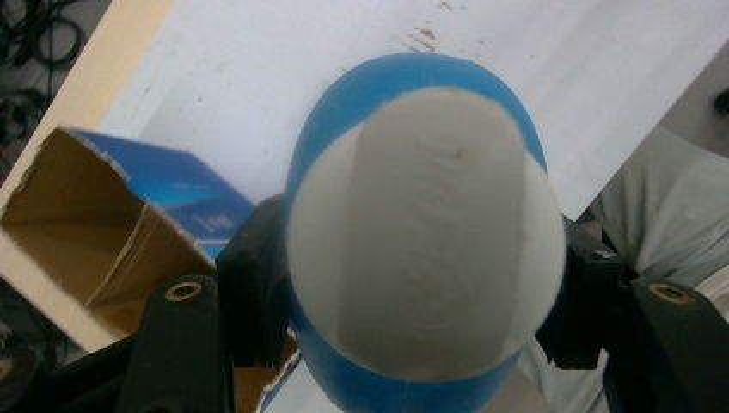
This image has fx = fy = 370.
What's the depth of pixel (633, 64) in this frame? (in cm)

36.7

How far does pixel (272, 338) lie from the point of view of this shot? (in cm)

7.8

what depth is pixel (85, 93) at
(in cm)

45.7

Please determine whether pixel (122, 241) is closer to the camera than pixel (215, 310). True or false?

False

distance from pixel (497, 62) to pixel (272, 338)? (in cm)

38.7

